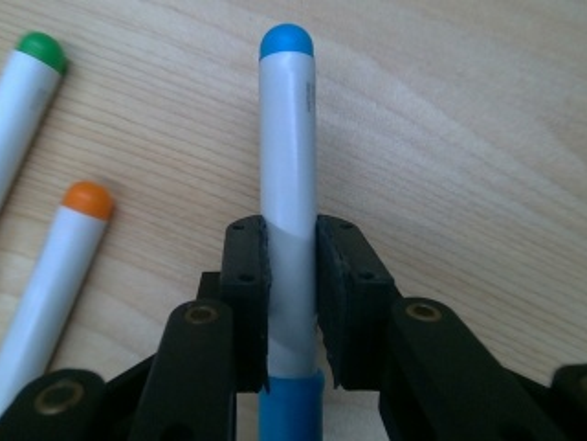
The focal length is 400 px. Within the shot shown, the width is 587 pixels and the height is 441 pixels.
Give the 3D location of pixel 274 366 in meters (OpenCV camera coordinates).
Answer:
(-0.004, 0.032, 0.088)

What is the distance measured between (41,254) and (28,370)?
0.116 feet

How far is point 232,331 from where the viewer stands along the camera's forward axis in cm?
6.3

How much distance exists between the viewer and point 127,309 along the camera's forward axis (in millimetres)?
127

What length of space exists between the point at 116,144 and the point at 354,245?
9.2cm

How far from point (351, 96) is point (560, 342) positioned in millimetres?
100

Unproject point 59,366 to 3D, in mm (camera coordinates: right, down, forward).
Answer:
(-77, 48, 125)

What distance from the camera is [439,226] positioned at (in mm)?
131

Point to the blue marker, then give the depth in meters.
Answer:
[287,173], 0.088 meters

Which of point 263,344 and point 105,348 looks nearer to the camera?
point 263,344

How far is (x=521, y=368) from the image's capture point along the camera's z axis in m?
0.13

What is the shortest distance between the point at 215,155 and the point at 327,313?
0.232 feet

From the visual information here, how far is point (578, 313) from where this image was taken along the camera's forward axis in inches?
5.12

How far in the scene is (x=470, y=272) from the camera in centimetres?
13.0

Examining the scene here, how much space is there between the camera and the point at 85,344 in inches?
4.94

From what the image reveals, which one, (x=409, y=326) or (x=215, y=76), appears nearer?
(x=409, y=326)

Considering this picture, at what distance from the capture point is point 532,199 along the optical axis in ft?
0.43

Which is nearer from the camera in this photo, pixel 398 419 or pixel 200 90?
pixel 398 419
